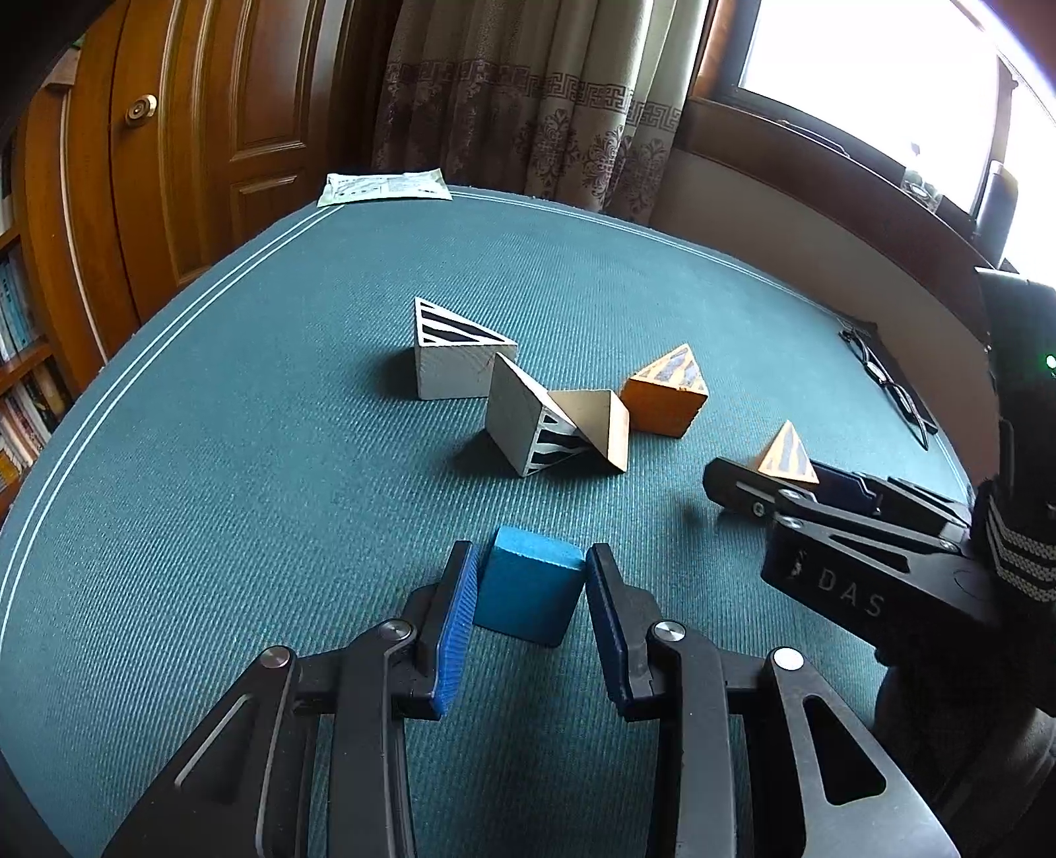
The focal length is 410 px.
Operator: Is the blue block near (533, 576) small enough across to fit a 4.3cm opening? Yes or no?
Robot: Yes
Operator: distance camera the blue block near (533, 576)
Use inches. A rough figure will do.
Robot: The depth is 4in.
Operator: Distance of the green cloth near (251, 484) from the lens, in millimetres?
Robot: Around 129mm.
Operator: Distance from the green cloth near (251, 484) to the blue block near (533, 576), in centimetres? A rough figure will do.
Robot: Close to 11cm.
